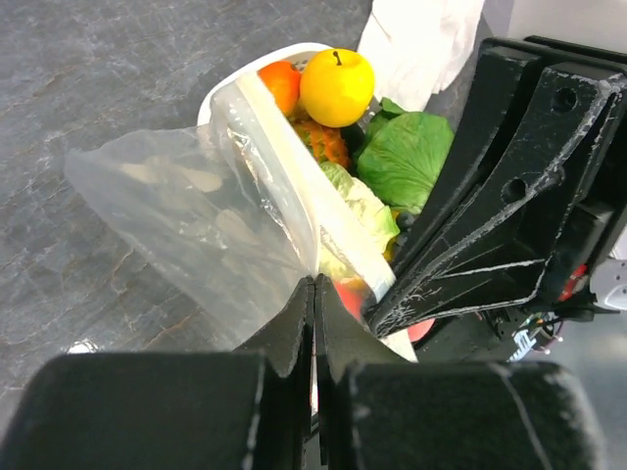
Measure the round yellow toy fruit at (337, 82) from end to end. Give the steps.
Real span: about 7.6 cm
Opposite edges: (337, 49), (337, 126)
Span in pixels = 126 - 49 = 77 px
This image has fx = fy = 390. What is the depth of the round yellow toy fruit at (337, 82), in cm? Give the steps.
Depth = focal length * real span / span in pixels = 390 * 7.6 / 77 = 38.5 cm
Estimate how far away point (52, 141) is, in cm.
40.6
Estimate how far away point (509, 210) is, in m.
0.14
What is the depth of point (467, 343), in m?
0.59
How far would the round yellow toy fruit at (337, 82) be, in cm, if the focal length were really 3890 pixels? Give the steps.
Depth = focal length * real span / span in pixels = 3890 * 7.6 / 77 = 383.9 cm
